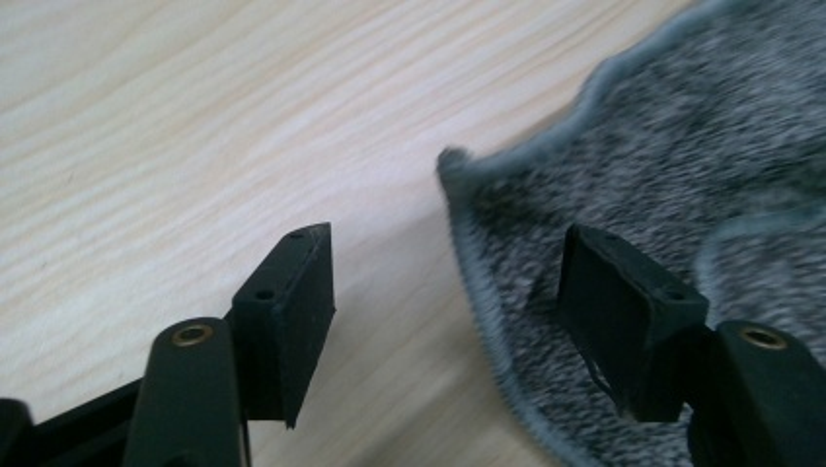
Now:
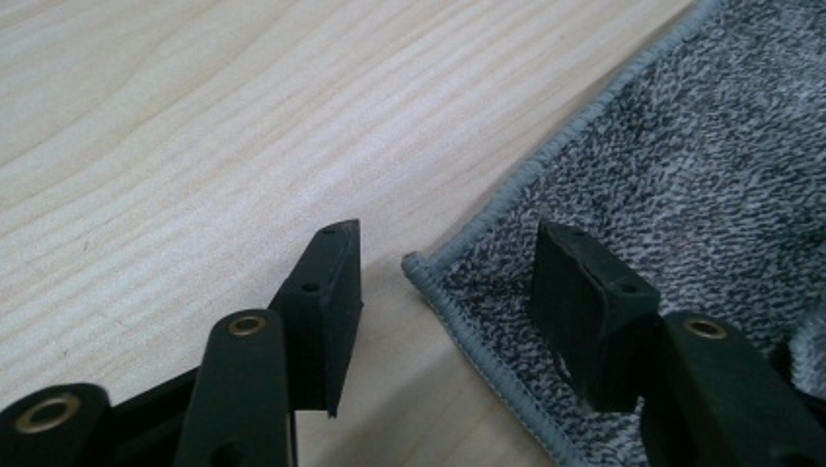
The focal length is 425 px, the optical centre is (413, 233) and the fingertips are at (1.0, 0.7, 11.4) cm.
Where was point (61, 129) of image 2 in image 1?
[58, 82]
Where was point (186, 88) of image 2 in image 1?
[172, 51]
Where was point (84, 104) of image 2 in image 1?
[81, 62]
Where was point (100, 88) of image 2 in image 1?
[96, 49]
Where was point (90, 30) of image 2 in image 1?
[92, 2]
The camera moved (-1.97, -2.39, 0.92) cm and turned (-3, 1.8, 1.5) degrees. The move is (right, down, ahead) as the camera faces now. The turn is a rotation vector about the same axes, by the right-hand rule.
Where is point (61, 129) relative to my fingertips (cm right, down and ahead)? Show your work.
Match in image 1: (58, 82)
Lens distortion: small
Without the rotation = (58, 82) rotated by (3, -1.8, -1.5) degrees = (23, 62)
Disparity in y = 62 - 129 = -67 px
Pixels from centre = 62 - 233 = -171 px
Depth = (focal length · move down - pixels from centre · move ahead) / disparity = (425 · (-2.39) - (-171) · 0.92) / (-67) = (-1015.75 - (-157.32)) / (-67) = -858.43 / (-67) = 12.8 cm
Right of the camera = (x - centre x) · depth / focal length = (61 - 413) · 12.8 / 425 = -10.6 cm
Down from the camera = (y - centre y) · depth / focal length = (129 - 233) · 12.8 / 425 = -3.1 cm
Offset = (right, down, depth) - fingertips = (-10.6, -3.1, 12.8) - (1.0, 0.7, 11.4) = (-11.6, -3.8, 1.4) cm
Between the fingers? no
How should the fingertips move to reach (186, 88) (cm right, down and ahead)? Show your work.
Match in image 1: (172, 51)
Lens distortion: small
Without the rotation = (172, 51) rotated by (3, -1.8, -1.5) degrees = (143, 27)
Disparity in y = 27 - 88 = -61 px
Pixels from centre = 27 - 233 = -206 px
Depth = (focal length · move down - pixels from centre · move ahead) / disparity = (425 · (-2.39) - (-206) · 0.92) / (-61) = (-1015.75 - (-189.52)) / (-61) = -826.23 / (-61) = 13.5 cm
Right of the camera = (x - centre x) · depth / focal length = (186 - 413) · 13.5 / 425 = -7.2 cm
Down from the camera = (y - centre y) · depth / focal length = (88 - 233) · 13.5 / 425 = -4.6 cm
Offset = (right, down, depth) - fingertips = (-7.2, -4.6, 13.5) - (1.0, 0.7, 11.4) = (-8.2, -5.3, 2.1) cm
Between the fingers? no
